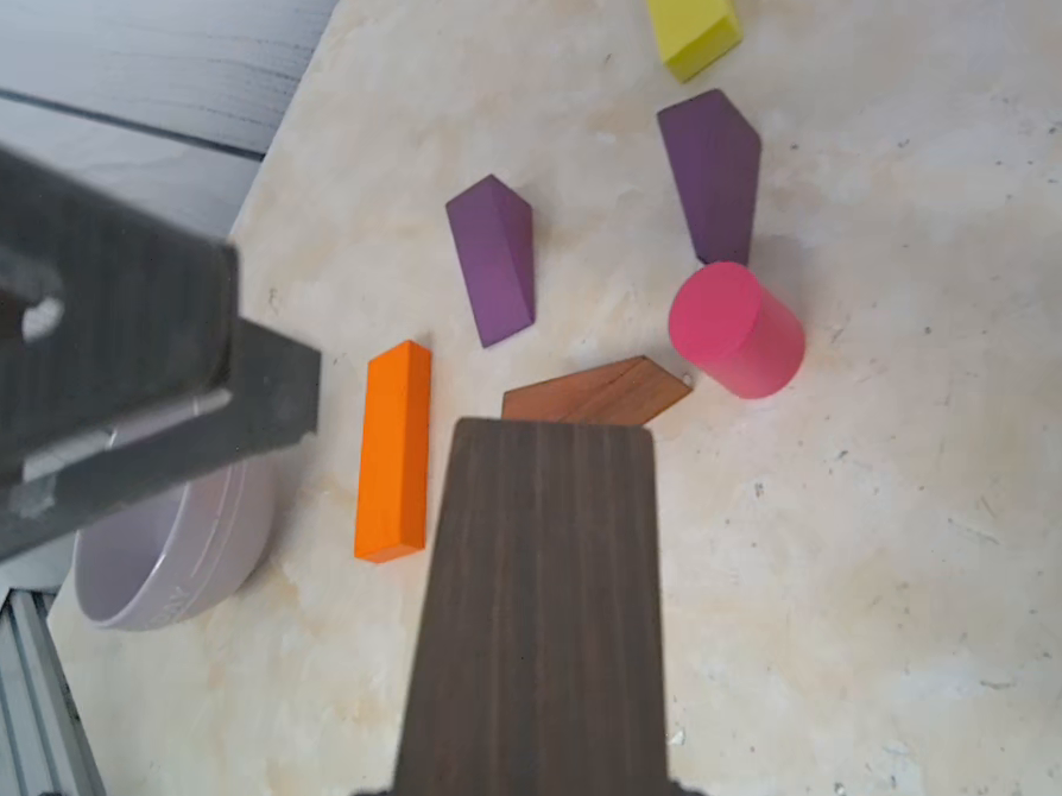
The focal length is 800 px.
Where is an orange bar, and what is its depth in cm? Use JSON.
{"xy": [392, 450], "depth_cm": 33.6}
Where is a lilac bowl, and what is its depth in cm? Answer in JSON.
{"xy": [172, 549], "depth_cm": 33.6}
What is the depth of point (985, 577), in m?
0.189
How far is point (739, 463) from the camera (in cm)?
24.1
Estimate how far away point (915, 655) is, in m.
0.193
